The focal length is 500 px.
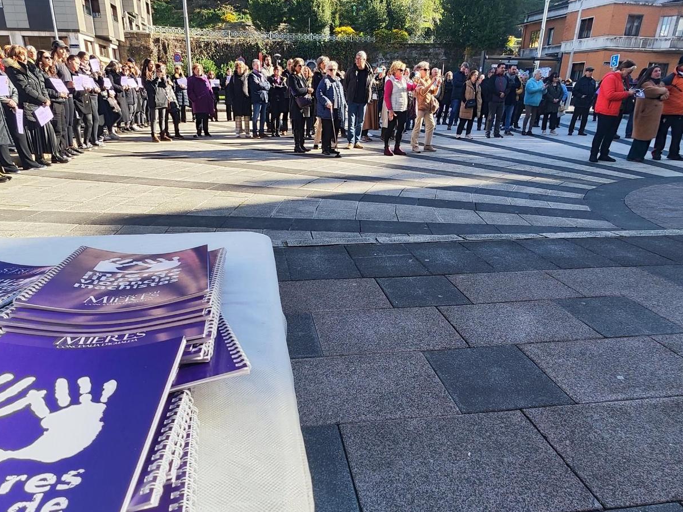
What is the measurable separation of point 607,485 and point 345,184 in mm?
6164

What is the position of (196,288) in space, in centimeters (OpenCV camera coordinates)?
(-36, 8, 123)

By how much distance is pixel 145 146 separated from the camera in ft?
38.1

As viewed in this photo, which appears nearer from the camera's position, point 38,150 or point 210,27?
point 38,150

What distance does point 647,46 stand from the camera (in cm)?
4263

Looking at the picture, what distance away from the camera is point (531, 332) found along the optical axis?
306 centimetres

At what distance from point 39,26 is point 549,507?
41142 mm

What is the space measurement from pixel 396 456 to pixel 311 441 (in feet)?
1.15

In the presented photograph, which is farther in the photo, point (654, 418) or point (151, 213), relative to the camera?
point (151, 213)

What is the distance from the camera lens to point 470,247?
15.6ft

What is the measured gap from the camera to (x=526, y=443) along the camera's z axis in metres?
2.07

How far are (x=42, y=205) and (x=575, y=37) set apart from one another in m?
38.8

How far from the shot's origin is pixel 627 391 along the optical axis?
246 centimetres

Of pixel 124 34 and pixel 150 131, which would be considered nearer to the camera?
pixel 150 131

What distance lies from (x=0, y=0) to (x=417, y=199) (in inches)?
1516

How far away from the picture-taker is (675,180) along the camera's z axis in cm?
875

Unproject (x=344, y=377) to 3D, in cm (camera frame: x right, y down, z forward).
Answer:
(1, 62, 253)

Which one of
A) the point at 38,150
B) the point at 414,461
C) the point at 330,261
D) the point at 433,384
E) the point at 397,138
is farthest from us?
the point at 397,138

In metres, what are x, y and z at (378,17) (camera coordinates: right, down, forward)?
(3.59, -23.76, 51.78)

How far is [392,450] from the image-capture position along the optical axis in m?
2.01

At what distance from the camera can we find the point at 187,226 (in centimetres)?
514

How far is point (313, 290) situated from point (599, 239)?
3.17 meters

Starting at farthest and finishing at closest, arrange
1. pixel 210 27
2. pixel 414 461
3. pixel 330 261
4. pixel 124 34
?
1. pixel 210 27
2. pixel 124 34
3. pixel 330 261
4. pixel 414 461
